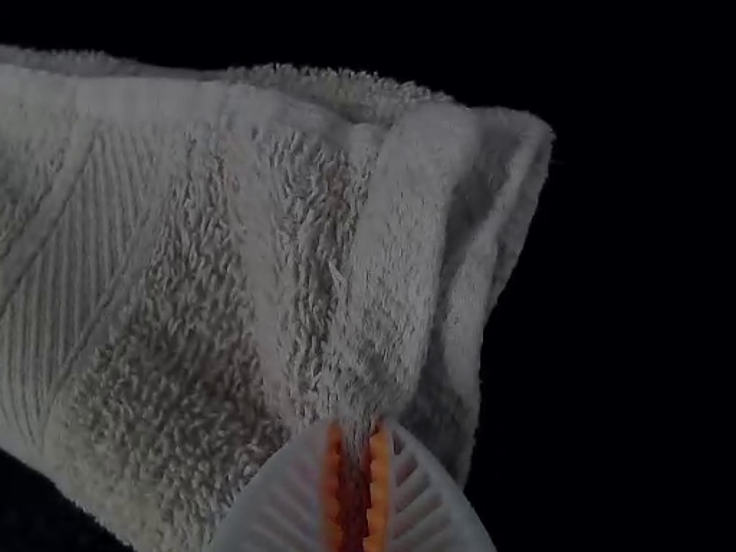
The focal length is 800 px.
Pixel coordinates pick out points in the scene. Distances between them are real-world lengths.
d(point <224, 193>, point <125, 98>): 0.03 m.
point <516, 130> observed depth: 0.13 m.
point <456, 414> depth: 0.13 m.
camera depth of point <217, 171>: 0.14 m.
point <84, 141> depth (from camera): 0.14 m.
